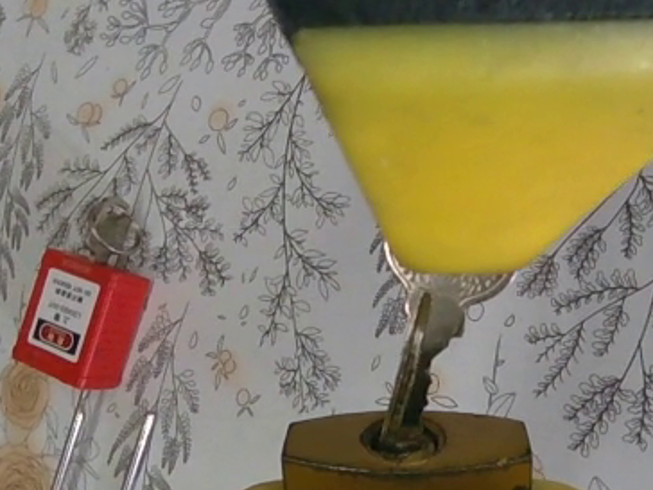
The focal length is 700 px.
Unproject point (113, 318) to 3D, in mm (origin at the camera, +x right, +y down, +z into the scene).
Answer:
(-78, 28, 267)

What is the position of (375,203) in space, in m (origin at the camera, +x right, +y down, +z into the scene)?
(0.005, -0.004, 0.064)

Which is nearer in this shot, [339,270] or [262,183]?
[339,270]

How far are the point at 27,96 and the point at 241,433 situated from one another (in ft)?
0.619

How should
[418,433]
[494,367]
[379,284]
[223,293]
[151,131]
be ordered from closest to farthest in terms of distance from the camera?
[418,433] < [494,367] < [379,284] < [223,293] < [151,131]

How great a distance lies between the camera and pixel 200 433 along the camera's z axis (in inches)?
10.20

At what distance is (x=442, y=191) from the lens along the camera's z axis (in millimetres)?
60

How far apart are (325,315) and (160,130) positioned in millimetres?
109

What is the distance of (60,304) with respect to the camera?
0.893 ft

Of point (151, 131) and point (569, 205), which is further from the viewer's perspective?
point (151, 131)

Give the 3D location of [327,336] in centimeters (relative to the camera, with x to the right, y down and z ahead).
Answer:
(0.1, 3.2, 24.4)

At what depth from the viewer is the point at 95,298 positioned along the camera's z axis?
0.265 metres

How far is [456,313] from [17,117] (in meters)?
0.303

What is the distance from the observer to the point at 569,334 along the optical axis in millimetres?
209

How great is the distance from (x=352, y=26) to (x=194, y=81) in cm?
25.8

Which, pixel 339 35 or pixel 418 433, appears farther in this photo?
pixel 418 433

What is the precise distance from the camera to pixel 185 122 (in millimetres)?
290

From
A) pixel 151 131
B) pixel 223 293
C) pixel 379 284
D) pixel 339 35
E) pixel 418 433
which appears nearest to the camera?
pixel 339 35

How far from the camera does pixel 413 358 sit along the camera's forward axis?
8.2cm

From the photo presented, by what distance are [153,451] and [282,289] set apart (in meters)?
0.079

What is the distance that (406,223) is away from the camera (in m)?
0.065

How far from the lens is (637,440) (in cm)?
19.5

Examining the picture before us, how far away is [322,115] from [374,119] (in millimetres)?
216
